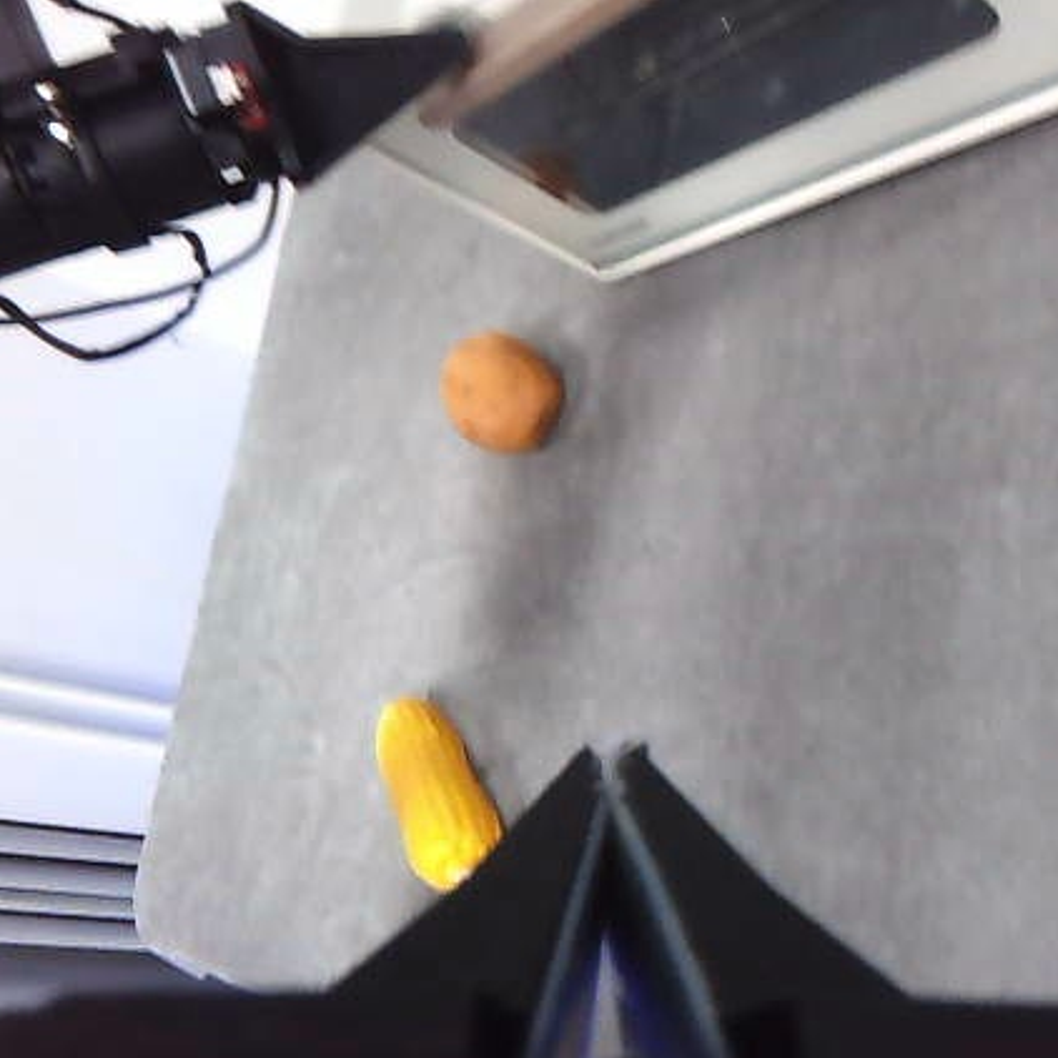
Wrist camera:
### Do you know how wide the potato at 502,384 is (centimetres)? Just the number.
7.2

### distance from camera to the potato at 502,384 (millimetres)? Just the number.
616

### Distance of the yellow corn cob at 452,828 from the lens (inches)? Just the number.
22.1

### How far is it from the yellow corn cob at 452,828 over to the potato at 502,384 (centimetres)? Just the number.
23.7

